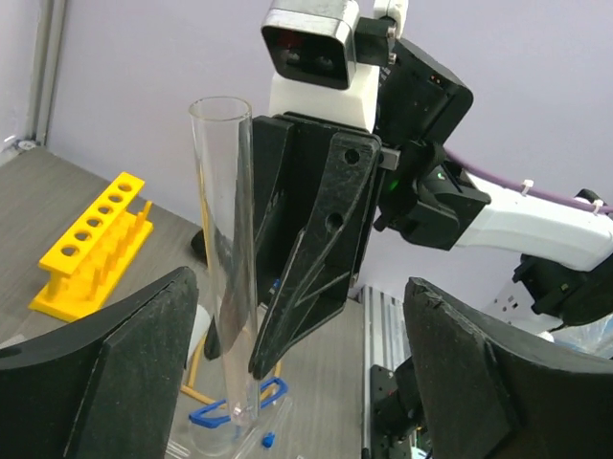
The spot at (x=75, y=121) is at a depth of 777 mm.
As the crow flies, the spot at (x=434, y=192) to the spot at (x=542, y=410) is 263 mm.
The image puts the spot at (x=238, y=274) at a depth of 155 mm.
